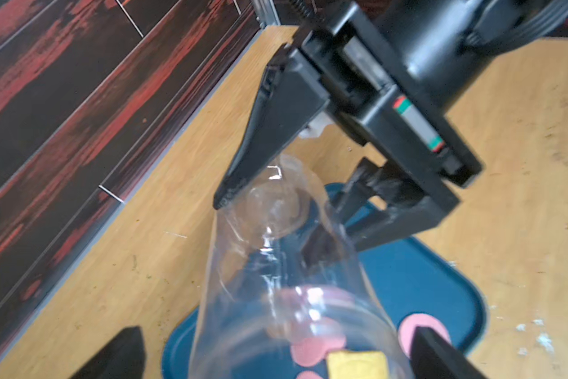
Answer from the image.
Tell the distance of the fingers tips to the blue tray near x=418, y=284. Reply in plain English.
Straight-line range from the fingertips to the blue tray near x=418, y=284: 26.6 centimetres.

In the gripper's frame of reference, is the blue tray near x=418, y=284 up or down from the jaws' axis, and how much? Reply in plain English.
The gripper's vertical error to the blue tray near x=418, y=284, expressed in its own frame, is 14.6 centimetres down.

